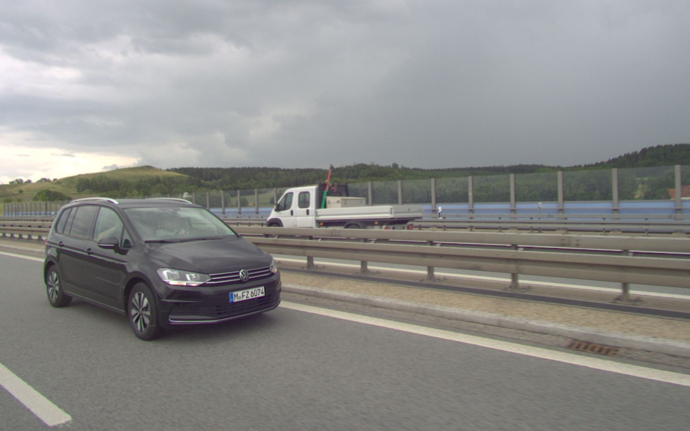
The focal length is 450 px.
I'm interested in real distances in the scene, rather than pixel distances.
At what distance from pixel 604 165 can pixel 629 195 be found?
1.43 meters

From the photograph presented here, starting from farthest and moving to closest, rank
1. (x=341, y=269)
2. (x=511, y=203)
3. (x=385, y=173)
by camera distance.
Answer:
1. (x=511, y=203)
2. (x=385, y=173)
3. (x=341, y=269)

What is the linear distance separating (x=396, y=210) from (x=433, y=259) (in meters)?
7.81

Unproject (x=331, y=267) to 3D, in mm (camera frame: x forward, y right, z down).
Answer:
(9774, -281, 1088)

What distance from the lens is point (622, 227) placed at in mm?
17389

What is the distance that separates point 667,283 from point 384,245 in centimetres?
422

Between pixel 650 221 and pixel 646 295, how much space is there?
14.7m

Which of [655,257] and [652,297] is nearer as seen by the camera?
[655,257]

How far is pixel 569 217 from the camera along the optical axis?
61.1ft

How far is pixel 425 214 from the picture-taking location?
14.1 meters

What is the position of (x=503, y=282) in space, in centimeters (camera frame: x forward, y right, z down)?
(778, 269, 109)

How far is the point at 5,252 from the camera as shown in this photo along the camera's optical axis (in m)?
17.3

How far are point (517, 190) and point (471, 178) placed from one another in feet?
7.29

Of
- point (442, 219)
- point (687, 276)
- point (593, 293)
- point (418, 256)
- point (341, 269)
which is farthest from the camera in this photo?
point (442, 219)

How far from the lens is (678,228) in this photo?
1631 cm

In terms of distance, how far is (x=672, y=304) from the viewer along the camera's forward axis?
18.5 ft

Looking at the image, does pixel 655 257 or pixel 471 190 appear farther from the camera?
pixel 471 190

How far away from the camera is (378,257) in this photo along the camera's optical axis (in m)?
7.62

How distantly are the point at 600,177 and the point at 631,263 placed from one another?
50.8 feet

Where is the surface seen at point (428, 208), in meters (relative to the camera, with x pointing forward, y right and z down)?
(14.05, 2.62, -0.22)

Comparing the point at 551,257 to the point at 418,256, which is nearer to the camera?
the point at 551,257

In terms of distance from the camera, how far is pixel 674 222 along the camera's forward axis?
16417 mm

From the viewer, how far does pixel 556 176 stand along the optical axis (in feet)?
65.5
